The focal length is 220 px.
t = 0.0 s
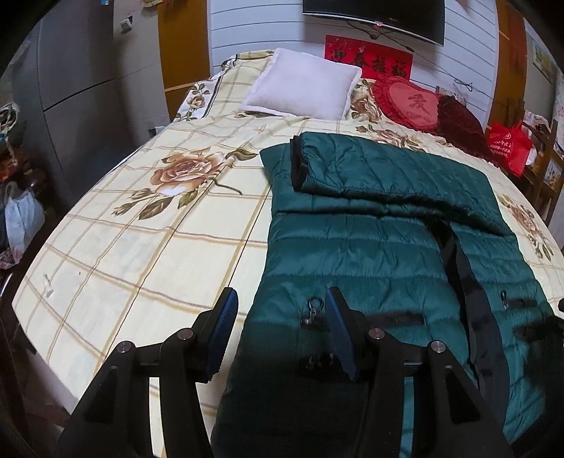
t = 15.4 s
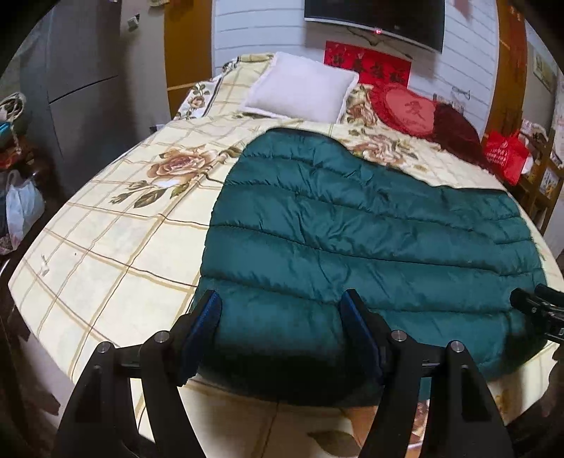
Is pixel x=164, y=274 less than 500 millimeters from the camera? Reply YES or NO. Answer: YES.
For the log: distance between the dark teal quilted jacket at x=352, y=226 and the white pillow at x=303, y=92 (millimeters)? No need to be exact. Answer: 768
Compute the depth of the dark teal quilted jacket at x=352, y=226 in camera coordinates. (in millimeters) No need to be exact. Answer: 153
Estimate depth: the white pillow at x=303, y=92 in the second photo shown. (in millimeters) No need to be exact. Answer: 694
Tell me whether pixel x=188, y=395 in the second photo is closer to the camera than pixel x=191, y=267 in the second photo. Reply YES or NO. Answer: YES.
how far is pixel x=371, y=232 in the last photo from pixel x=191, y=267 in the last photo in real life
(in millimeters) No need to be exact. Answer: 194
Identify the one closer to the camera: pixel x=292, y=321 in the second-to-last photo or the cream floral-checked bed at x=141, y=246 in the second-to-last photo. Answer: pixel x=292, y=321 in the second-to-last photo
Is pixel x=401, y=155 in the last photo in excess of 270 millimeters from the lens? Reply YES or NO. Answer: YES.
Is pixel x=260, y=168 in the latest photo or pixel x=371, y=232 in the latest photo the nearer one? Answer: pixel x=371, y=232 in the latest photo
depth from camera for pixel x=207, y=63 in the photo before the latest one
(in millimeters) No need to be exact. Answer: 871
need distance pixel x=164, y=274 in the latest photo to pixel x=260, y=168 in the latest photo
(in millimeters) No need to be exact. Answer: 162
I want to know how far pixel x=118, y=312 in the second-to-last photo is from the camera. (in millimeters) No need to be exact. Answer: 186
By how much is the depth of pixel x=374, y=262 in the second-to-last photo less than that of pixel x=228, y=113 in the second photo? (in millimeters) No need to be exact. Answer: 562
